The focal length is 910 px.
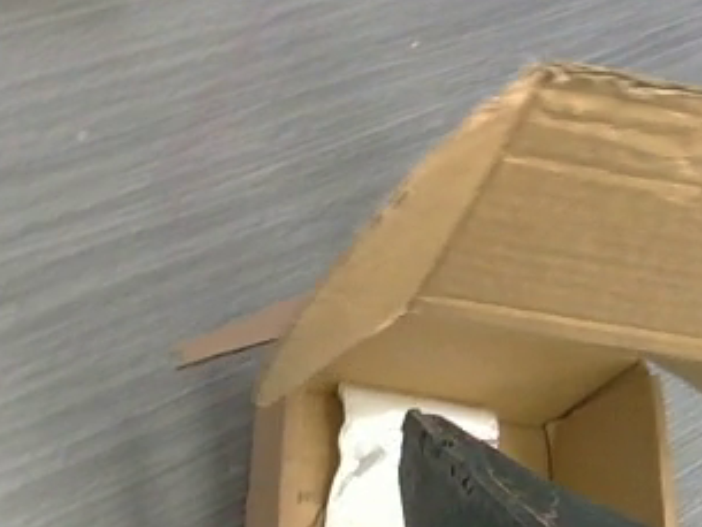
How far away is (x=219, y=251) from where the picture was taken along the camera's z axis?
326 mm

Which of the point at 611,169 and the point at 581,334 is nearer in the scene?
the point at 611,169

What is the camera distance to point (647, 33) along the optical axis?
0.458 meters

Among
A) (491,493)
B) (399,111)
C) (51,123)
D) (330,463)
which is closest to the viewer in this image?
(491,493)

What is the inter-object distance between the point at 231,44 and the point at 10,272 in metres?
0.136

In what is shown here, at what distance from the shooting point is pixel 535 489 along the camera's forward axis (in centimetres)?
11.3

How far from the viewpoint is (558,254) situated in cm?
15.1

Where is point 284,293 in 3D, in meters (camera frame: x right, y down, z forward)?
(-0.025, 0.011, 0.328)

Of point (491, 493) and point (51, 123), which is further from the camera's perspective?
point (51, 123)

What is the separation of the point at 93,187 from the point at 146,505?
0.381 ft

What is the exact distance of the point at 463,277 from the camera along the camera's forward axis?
15.4 centimetres

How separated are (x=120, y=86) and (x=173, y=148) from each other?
3.3 centimetres

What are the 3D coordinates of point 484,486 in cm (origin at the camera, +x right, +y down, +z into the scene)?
(1.7, 2.8, 11.7)

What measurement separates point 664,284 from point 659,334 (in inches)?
0.57

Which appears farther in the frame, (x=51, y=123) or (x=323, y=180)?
(x=323, y=180)

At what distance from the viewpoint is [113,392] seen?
0.946 ft

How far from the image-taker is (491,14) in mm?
428

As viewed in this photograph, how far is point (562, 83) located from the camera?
0.409 ft

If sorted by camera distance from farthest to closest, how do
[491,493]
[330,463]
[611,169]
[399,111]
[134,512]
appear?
[399,111]
[330,463]
[134,512]
[611,169]
[491,493]

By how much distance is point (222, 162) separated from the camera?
343 millimetres

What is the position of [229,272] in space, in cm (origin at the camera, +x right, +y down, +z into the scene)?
(-4.4, 0.3, 32.3)

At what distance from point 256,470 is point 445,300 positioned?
0.450 ft

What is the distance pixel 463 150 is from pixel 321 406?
0.627 ft
